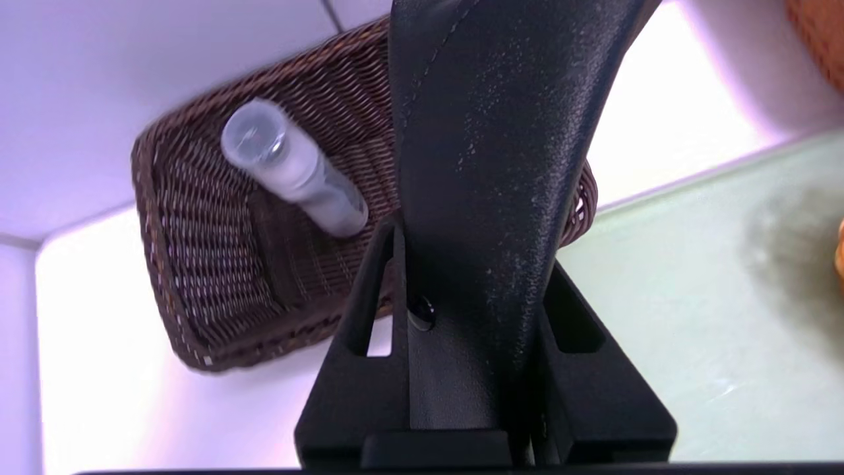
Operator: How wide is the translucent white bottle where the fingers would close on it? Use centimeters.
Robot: 4.1 centimetres
